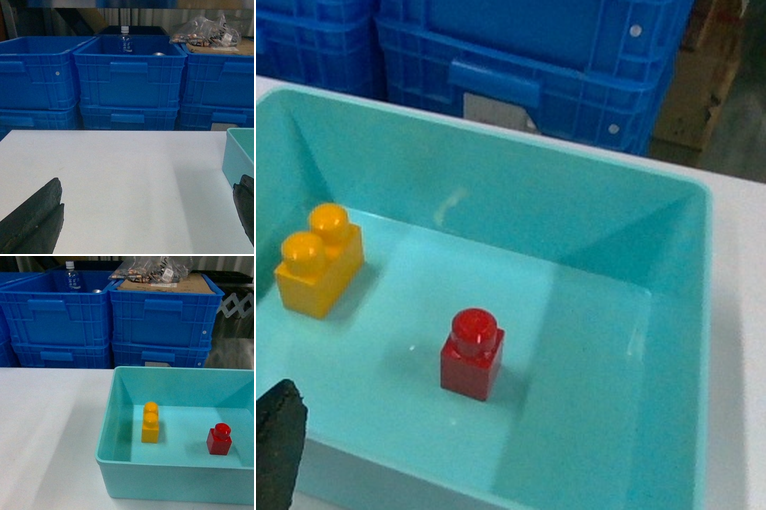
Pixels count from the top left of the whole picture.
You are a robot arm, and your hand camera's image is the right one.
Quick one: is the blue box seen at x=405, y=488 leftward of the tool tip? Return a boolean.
true
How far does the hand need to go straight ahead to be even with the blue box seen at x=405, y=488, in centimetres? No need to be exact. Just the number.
8
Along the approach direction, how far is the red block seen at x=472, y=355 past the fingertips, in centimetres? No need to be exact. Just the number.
18
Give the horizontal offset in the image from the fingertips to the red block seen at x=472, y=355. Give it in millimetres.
left 18
